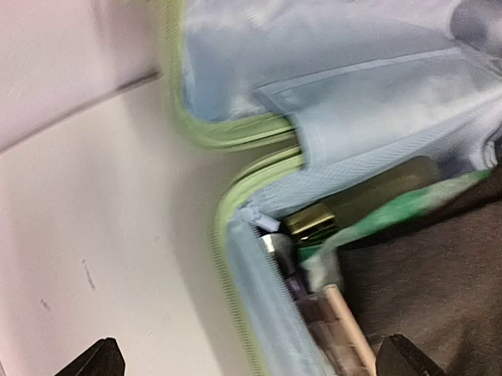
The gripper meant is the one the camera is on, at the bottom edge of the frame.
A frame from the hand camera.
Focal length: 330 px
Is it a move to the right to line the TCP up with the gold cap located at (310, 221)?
yes
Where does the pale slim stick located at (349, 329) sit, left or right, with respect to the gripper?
right
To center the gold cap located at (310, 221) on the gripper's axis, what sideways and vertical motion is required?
5.5 cm to the right and 5.8 cm down
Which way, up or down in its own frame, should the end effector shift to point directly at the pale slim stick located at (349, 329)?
down
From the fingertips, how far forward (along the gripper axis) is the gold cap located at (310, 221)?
18.5 cm
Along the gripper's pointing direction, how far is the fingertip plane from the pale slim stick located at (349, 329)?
7.6 cm
